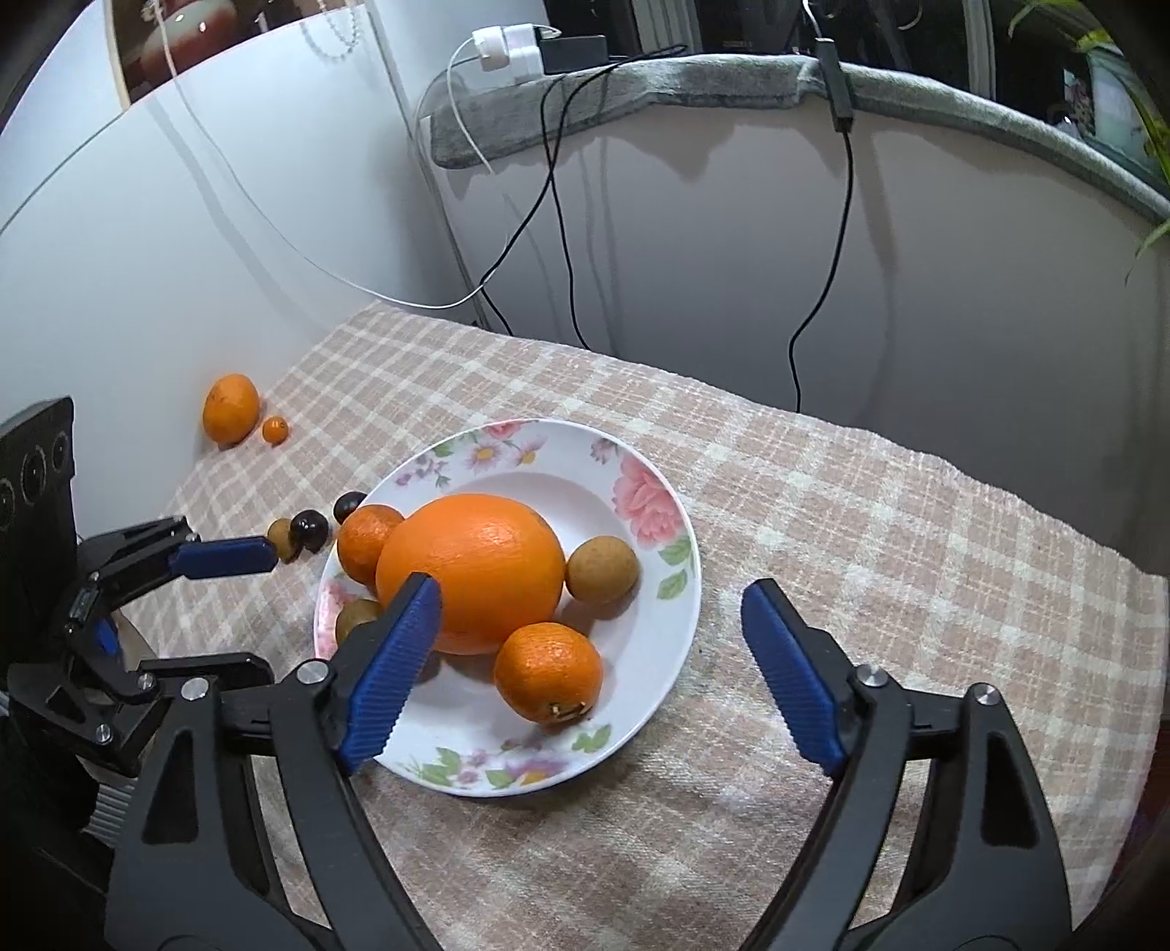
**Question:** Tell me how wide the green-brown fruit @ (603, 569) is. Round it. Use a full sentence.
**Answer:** To fit around the green-brown fruit @ (603, 569), the fingers should spread 3 cm.

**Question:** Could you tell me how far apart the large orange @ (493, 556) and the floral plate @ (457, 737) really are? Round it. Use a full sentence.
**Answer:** A string stretched from the large orange @ (493, 556) to the floral plate @ (457, 737) would measure 8 cm.

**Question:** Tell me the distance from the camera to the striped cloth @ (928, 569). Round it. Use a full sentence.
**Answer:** The striped cloth @ (928, 569) sits 16 cm from the camera.

